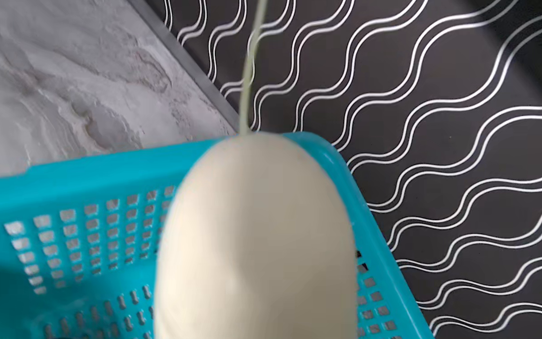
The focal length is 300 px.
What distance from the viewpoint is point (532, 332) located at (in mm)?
294

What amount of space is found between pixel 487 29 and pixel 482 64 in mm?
22

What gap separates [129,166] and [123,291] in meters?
0.110

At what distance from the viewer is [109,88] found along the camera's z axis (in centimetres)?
29.4

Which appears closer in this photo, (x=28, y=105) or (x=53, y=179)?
(x=53, y=179)

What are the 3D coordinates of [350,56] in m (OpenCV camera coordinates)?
(0.073, -0.096, 0.289)

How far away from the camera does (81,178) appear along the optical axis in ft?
0.476

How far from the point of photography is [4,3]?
281 mm

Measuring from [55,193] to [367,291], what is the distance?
21.1 cm

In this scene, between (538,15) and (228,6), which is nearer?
(538,15)

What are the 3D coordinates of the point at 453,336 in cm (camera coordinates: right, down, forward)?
(21.7, 18.8, 34.8)

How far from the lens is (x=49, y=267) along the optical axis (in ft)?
0.566

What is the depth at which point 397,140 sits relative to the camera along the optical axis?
29.5cm

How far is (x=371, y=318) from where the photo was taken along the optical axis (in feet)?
0.752

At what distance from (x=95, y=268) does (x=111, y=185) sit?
84 mm

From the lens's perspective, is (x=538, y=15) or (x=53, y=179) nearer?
(x=53, y=179)

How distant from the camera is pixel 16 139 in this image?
0.234m
